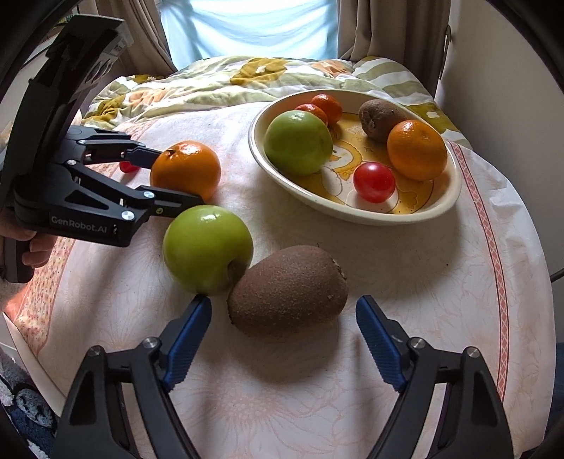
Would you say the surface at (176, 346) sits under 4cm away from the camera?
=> No.
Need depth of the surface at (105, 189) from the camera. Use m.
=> 0.090m.
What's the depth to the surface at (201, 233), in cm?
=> 10.4cm.
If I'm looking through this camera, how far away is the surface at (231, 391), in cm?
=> 10.5cm.
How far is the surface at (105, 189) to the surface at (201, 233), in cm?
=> 6.7cm.
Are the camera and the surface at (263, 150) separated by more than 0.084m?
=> Yes.
